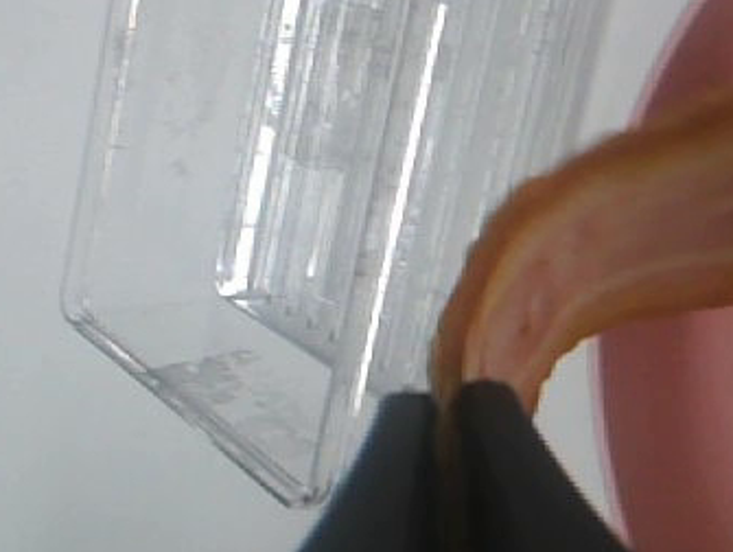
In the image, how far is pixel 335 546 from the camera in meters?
0.088

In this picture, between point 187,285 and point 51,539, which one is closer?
point 187,285

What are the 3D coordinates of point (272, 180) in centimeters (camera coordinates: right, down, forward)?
(-3.0, -3.0, 34.4)

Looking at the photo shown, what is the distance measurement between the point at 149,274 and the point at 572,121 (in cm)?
16.7

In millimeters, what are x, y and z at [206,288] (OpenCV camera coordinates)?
(-54, 4, 373)

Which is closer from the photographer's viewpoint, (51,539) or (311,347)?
(311,347)

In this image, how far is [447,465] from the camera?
10.6 cm

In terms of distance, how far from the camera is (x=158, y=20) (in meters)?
0.335

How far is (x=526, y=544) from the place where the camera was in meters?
0.086

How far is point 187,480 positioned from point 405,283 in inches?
5.32

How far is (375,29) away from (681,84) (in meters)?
0.127

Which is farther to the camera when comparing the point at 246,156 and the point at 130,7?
the point at 246,156

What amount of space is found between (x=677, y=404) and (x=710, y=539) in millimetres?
26

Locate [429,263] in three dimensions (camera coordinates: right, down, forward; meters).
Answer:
(0.017, -0.003, 0.292)

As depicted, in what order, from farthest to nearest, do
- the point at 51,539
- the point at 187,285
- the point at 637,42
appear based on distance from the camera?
the point at 51,539
the point at 187,285
the point at 637,42

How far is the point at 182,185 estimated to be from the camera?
0.363m

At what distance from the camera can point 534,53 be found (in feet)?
0.860

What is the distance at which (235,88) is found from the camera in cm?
35.7

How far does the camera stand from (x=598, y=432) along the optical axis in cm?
21.1

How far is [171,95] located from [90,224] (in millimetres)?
48

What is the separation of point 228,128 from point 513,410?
264mm

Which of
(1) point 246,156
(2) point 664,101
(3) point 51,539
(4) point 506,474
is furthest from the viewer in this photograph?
(3) point 51,539

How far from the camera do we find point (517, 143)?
0.267 meters
